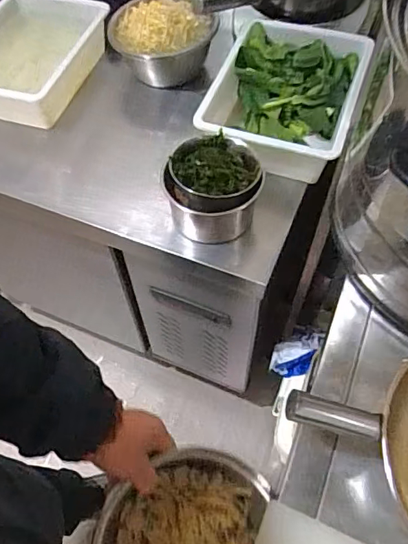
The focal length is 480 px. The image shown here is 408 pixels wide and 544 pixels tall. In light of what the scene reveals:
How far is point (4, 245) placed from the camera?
3.314 feet

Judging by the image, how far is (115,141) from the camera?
36.31 inches

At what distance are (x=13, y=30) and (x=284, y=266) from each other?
2.702ft

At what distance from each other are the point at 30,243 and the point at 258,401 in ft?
2.678

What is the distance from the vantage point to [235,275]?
751 millimetres

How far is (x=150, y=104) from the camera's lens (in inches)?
38.34

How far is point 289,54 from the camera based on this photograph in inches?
35.59

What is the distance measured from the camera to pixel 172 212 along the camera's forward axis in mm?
798

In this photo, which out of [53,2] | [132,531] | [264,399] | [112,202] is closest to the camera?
[132,531]

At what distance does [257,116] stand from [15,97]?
0.432 meters

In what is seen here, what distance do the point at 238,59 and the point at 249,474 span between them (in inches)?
28.13

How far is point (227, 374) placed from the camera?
4.011 ft

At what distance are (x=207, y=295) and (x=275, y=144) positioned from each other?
0.285 meters

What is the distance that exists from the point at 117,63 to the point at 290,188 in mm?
440

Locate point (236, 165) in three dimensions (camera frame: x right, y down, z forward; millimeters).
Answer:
(50, -162, 736)

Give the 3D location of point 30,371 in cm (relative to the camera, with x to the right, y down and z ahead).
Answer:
(-14.7, 8.4, 40.0)

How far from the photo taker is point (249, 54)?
34.98 inches

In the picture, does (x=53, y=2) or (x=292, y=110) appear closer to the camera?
(x=292, y=110)

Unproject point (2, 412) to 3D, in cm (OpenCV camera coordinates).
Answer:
(-17.5, 12.2, 41.2)

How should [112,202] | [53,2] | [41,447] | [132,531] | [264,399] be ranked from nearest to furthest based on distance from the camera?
[41,447], [132,531], [112,202], [53,2], [264,399]

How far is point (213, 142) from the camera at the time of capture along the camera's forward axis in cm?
76.7

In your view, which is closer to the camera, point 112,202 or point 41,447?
point 41,447

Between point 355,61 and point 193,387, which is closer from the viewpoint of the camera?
point 355,61
